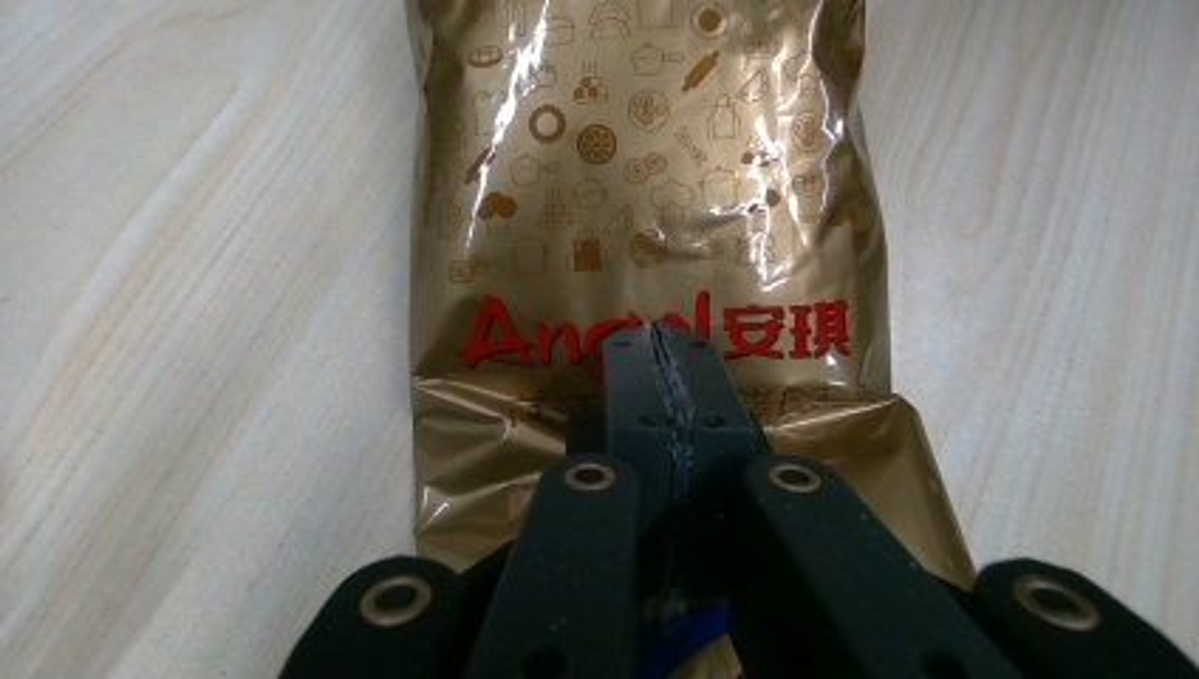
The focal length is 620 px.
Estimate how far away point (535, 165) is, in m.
0.092
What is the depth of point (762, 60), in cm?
9.4
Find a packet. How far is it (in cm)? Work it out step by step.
Pixel: (646, 190)
Edges: (414, 291), (883, 291)
Apparent size = 883 − 414 = 469 px
True size ≈ 7.3 cm
Depth = focal length × true size / apparent size = 620 × 7.3 / 469 = 9.7 cm
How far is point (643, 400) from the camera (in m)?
0.078
